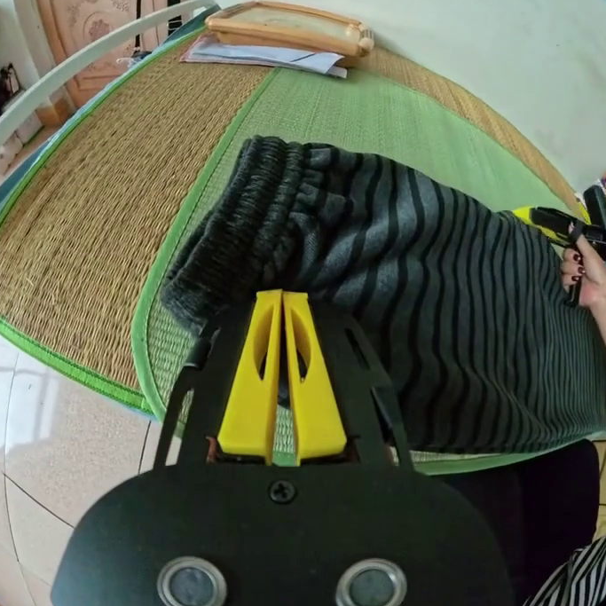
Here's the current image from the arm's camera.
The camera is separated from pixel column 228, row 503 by 43 mm.
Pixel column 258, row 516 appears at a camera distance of 42 mm.
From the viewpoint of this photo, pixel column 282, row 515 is 42 mm away.
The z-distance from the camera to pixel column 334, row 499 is 46 mm.
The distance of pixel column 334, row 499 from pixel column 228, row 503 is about 24 mm.
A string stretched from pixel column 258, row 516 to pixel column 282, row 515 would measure 5 mm.
